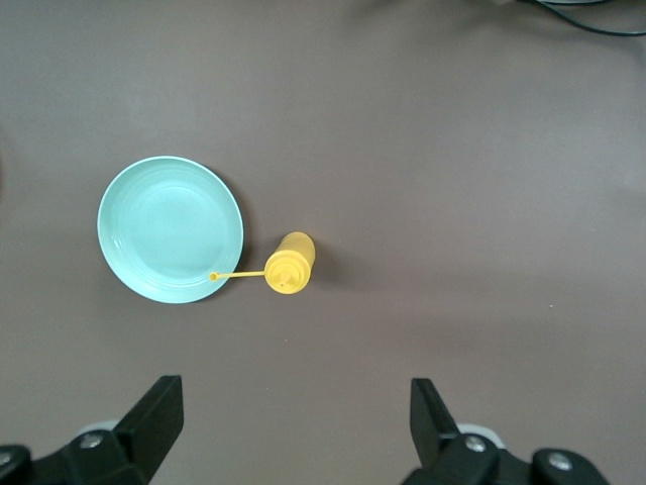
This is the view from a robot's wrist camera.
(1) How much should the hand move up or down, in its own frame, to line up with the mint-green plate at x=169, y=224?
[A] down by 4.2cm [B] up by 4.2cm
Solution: B
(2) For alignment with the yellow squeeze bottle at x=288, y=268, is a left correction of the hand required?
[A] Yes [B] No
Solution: A
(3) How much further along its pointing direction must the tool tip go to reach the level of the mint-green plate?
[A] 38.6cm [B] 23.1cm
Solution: A
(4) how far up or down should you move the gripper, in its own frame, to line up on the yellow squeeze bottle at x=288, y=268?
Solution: up by 0.8cm
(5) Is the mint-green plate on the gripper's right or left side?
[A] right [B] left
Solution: B
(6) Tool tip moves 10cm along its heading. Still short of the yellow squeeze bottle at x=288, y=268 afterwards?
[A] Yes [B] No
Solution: A
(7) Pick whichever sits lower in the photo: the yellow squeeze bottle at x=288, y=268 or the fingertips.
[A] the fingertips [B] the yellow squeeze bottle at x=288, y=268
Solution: A
